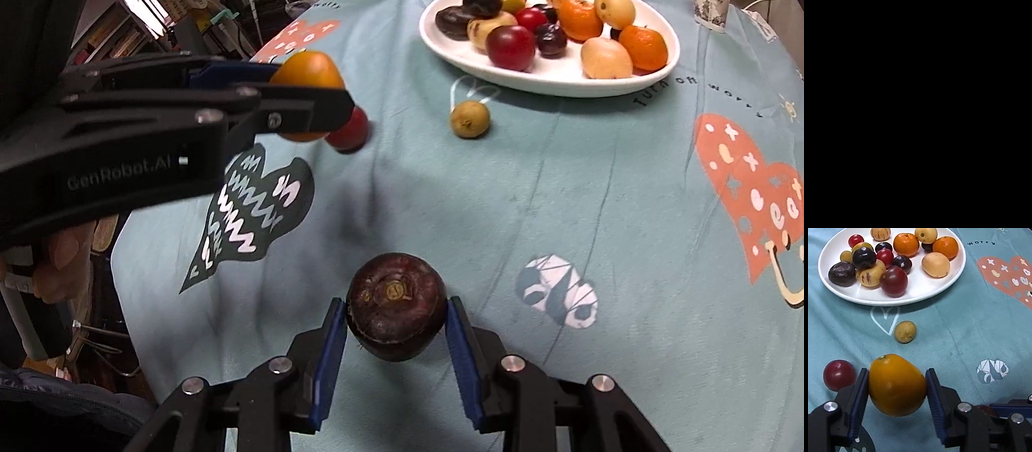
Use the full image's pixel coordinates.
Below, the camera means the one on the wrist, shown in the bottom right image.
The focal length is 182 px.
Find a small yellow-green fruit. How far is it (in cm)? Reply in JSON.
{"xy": [905, 331], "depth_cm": 21.8}
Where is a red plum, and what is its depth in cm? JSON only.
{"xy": [838, 379], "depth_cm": 18.1}
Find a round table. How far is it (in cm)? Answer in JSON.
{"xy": [1029, 346], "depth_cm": 22.1}
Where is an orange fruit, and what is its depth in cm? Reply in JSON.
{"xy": [897, 386], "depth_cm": 10.1}
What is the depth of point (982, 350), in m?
0.223
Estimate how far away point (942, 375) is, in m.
0.209
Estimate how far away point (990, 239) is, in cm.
34.7
